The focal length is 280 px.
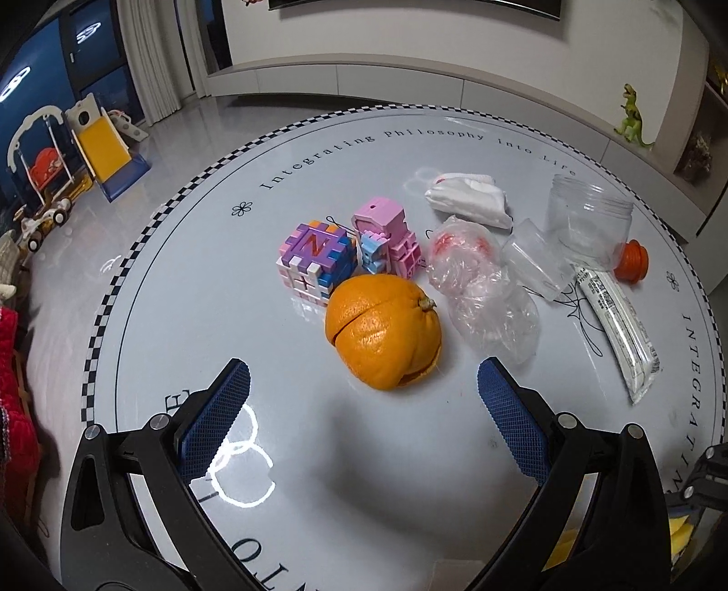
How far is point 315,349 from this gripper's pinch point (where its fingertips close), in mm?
53

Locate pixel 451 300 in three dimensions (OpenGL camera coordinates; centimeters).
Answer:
(4.9, -0.6, -15.7)

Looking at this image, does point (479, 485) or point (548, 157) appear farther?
point (548, 157)

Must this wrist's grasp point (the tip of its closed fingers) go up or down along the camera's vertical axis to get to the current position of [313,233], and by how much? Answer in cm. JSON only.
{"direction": "up", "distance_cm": 7.2}

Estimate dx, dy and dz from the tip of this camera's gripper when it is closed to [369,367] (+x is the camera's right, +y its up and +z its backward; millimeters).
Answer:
(2, -3, -2)

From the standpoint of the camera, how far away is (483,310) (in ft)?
0.479

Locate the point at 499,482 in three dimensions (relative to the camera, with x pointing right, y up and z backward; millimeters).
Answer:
(76, -110, -119)

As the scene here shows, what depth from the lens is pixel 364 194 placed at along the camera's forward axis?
262 mm

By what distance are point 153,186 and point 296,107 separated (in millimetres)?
1087

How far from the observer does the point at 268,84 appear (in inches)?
52.69

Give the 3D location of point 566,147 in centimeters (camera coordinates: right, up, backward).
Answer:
(36.0, 25.5, -36.1)

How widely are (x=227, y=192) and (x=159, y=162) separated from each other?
174.8cm

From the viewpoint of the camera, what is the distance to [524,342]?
5.89 inches

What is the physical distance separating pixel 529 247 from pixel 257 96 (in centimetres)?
266.3

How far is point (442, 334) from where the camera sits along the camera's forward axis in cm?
17.6

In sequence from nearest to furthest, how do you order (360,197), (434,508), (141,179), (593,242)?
(434,508) → (593,242) → (360,197) → (141,179)

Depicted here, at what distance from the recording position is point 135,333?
0.177 m

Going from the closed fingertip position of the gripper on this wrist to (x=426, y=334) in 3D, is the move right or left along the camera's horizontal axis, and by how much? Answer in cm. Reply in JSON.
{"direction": "right", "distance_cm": 3.0}

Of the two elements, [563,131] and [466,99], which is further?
[466,99]

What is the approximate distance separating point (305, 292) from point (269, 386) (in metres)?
0.067

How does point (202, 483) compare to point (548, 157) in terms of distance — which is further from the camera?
point (548, 157)

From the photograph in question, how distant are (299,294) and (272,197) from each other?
5.23 inches

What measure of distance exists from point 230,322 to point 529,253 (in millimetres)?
231

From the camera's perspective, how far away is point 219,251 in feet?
0.739

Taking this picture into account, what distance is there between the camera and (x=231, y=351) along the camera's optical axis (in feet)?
0.561

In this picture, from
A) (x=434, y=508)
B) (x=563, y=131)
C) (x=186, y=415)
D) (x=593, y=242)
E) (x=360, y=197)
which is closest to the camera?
(x=186, y=415)

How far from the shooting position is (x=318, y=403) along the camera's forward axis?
153 mm
